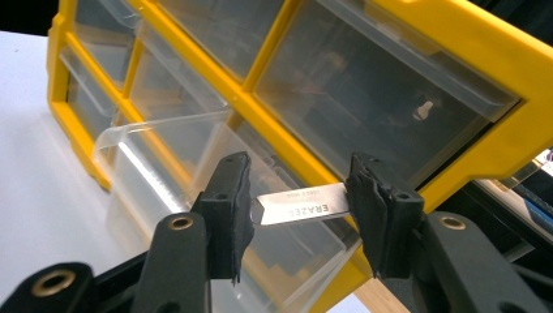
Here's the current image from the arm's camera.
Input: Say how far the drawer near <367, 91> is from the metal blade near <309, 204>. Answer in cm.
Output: 8.3 centimetres
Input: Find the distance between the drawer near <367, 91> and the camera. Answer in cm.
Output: 14.7 centimetres
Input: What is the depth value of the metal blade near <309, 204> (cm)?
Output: 9.1 centimetres
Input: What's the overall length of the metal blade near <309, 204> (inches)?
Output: 1.2 inches
